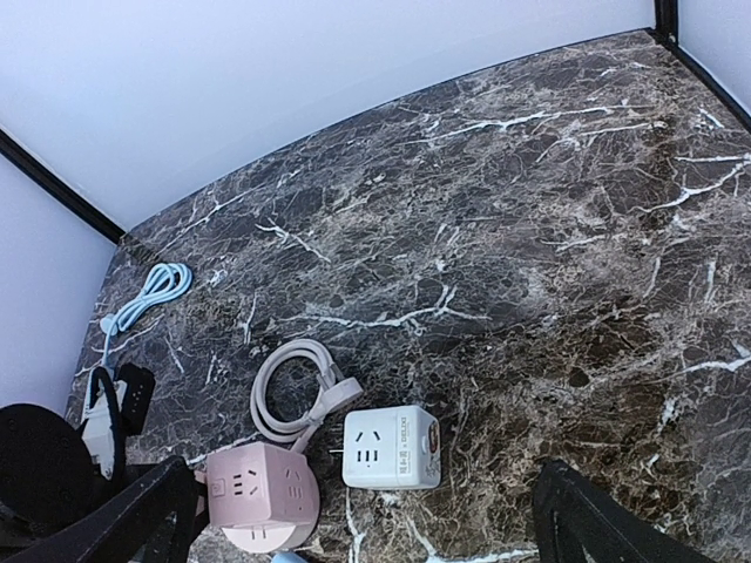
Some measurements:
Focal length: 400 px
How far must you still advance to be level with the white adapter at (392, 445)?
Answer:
Close to 12.2cm.
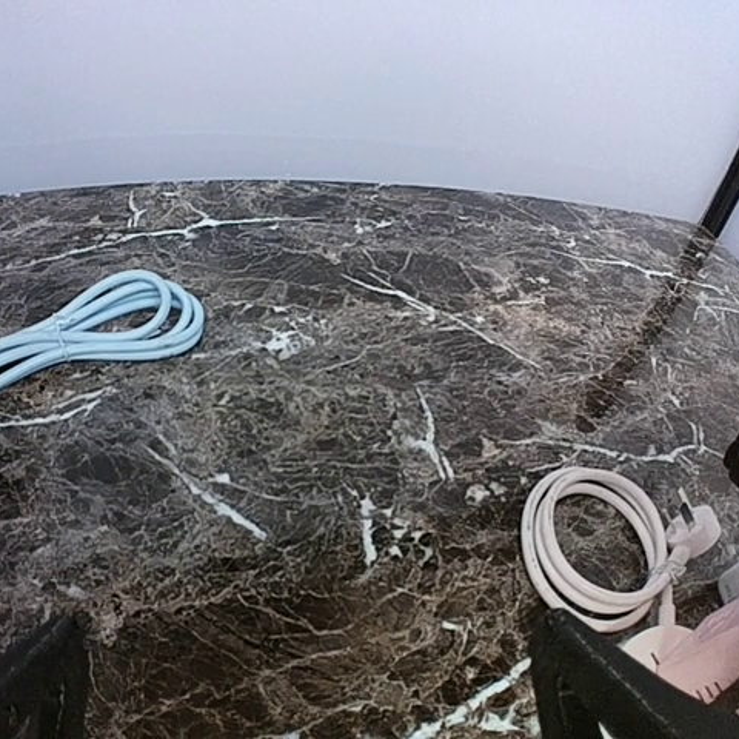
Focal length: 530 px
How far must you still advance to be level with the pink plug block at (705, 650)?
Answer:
Close to 3.6cm.
